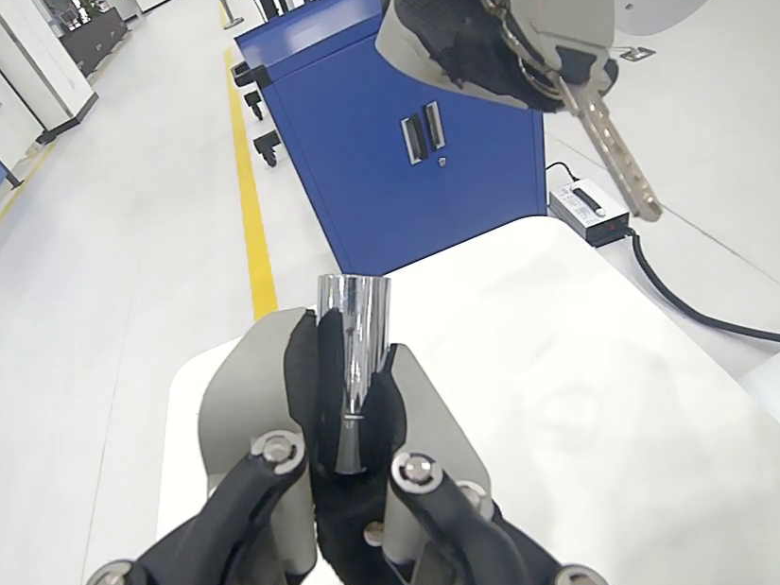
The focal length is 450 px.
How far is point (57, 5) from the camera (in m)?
5.553
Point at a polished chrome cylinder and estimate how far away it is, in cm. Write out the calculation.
Pixel: (362, 299)
Endpoints: (351, 473), (354, 275)
Apparent size = sqrt((354 - 351)**2 + (473 - 275)**2) = 198 px
Actual size ~ 5.0 cm
Distance = focal length * actual size / apparent size = 450 * 5.0 / 198 = 11.4 cm
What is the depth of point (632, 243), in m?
1.314
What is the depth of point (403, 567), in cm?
9.1
